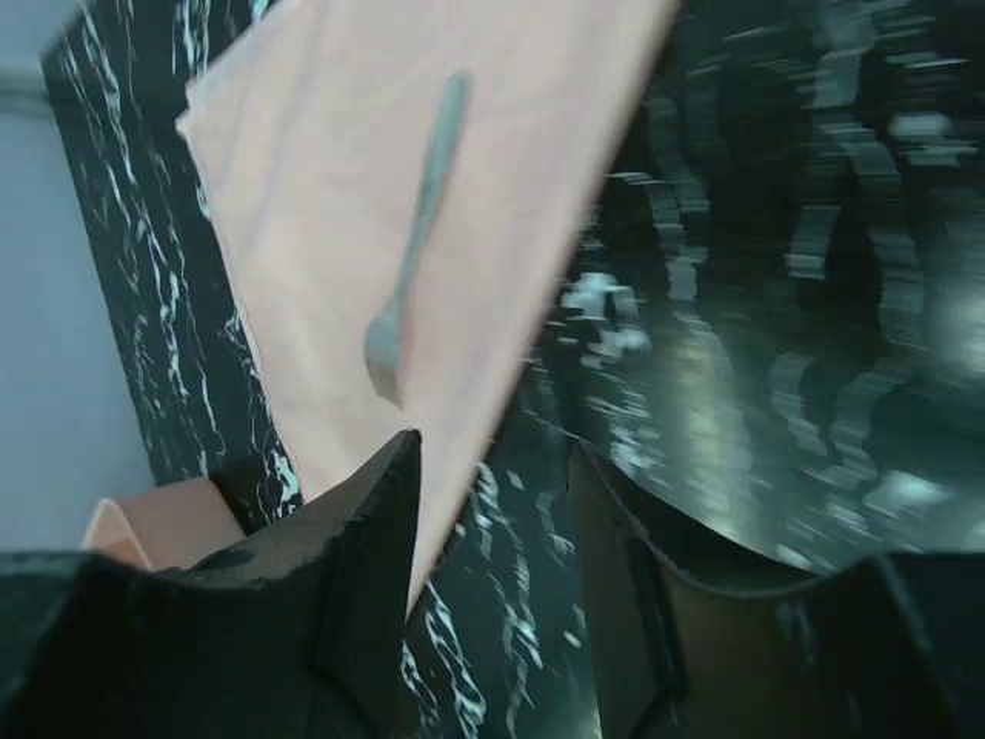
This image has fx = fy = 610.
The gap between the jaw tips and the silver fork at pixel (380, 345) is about nine inches.
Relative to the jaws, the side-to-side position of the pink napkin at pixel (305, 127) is five inches to the left.
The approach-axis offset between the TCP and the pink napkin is eleven inches.
